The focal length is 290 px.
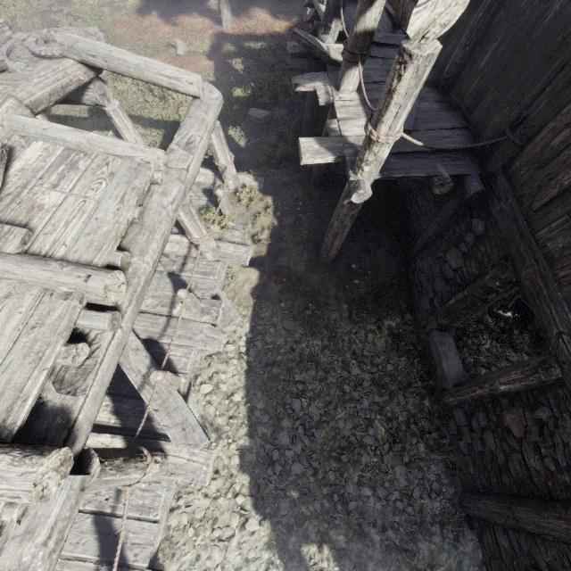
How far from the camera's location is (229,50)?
12.1 metres

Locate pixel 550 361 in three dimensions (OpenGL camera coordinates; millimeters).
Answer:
(3429, -989, -3701)

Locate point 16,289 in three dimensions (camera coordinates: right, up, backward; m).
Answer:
(-2.88, -0.04, -3.06)

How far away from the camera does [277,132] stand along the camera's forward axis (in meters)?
9.48

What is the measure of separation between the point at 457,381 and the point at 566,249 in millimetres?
3169

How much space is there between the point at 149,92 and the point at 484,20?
10.6 meters

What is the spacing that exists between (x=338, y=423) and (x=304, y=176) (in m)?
6.49

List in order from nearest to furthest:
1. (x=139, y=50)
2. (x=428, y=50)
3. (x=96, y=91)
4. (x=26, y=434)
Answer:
1. (x=26, y=434)
2. (x=428, y=50)
3. (x=96, y=91)
4. (x=139, y=50)

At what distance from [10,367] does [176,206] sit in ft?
9.69

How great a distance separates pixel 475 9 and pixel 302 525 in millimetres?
10109

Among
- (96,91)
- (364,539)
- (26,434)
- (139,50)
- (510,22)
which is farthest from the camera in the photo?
(139,50)

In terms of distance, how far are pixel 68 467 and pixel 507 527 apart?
5.99 metres

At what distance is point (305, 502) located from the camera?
5789 millimetres

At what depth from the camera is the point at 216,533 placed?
5.52m

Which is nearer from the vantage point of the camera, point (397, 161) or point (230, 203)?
point (397, 161)

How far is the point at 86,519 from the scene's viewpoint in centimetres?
421

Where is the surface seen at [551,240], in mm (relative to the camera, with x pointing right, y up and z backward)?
(3469, 587, -3719)

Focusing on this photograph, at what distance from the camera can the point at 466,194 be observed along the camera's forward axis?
4.76m

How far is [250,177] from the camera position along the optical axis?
806cm

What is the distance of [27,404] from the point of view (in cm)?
265

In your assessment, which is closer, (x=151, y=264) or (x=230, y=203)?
(x=151, y=264)

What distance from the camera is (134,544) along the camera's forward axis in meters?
4.11

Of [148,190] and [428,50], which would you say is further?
[148,190]
